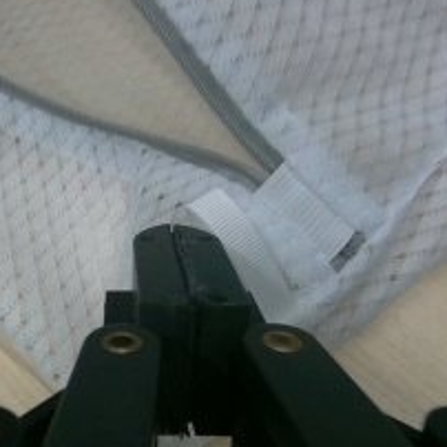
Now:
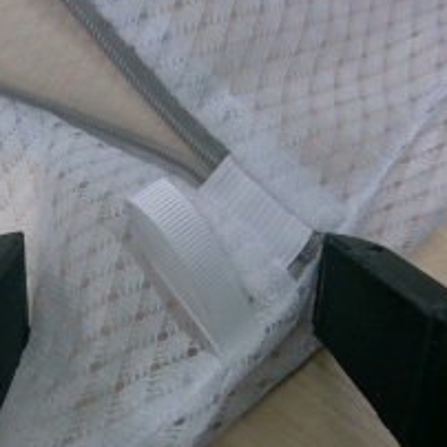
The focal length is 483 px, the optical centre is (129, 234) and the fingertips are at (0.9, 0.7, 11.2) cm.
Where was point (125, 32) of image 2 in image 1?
[203, 53]
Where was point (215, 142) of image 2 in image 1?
[273, 151]
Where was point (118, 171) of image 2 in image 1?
[188, 184]
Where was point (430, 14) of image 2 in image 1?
out of view
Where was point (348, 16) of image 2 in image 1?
[395, 44]
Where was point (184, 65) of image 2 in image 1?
[252, 83]
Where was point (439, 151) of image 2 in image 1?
out of view
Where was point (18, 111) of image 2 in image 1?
[114, 142]
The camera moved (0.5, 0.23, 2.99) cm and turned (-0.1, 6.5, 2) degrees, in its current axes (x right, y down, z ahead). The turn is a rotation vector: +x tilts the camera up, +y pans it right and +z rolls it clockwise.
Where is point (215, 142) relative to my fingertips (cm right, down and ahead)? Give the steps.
In image 1: (273, 151)
Lens distortion: small
With the camera's turn undone = (273, 151) rotated by (0.1, -6.5, -2) degrees = (212, 148)
Disparity in y = 148 - 142 = 6 px, too small to triangulate
Depth ≈ 10.5 cm
Right of the camera = (x - centre x) * depth / focal length = (215 - 129) * 10.5 / 483 = 1.9 cm
Down from the camera = (y - centre y) * depth / focal length = (142 - 234) * 10.5 / 483 = -2.0 cm
From the fingertips = (right, down, depth) - fingertips = (1.9, -2.0, 10.5) - (0.9, 0.7, 11.2) = (1.0, -2.7, -0.7) cm
Would the fingertips close on that exact spot? no
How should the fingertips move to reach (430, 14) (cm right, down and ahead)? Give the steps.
In image 1: out of view, so can't triangulate
Depth ≈ 13.5 cm
Right of the camera = (x - centre x) * depth / focal length = (430 - 129) * 13.5 / 483 = 8.4 cm
Down from the camera = (y - centre y) * depth / focal length = (14 - 234) * 13.5 / 483 = -6.1 cm
From the fingertips = (right, down, depth) - fingertips = (8.4, -6.1, 13.5) - (0.9, 0.7, 11.2) = (7.5, -6.8, 2.3) cm
Would the fingertips close on that exact spot? no
